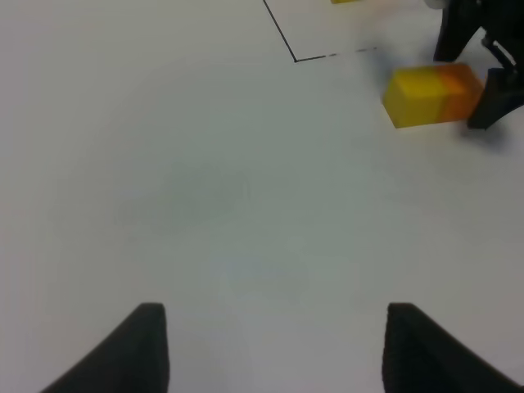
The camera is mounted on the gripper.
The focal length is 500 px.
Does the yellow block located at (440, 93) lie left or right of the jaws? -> right
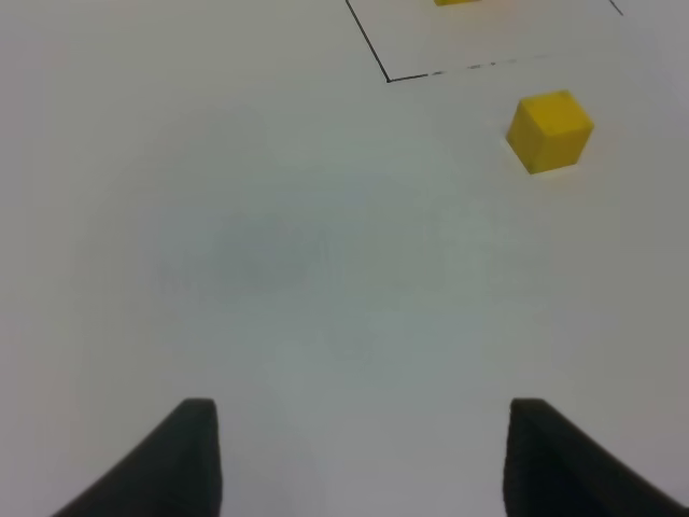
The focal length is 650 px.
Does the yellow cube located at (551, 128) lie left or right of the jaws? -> right
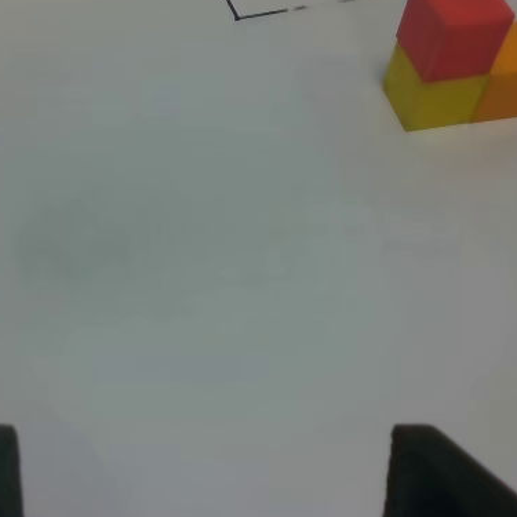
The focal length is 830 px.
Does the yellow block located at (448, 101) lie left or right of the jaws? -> right
